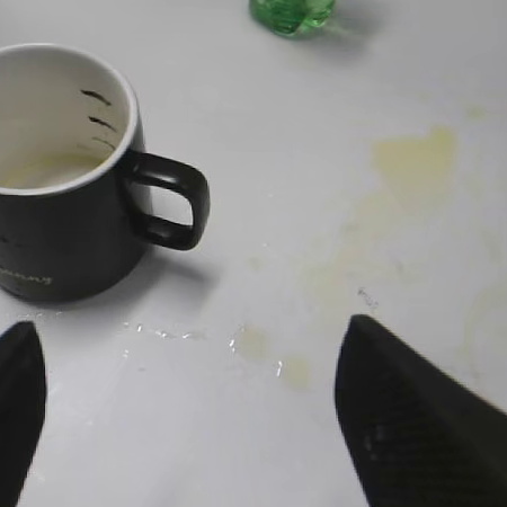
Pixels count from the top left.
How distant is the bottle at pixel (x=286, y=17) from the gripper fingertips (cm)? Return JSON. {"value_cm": 30.6}
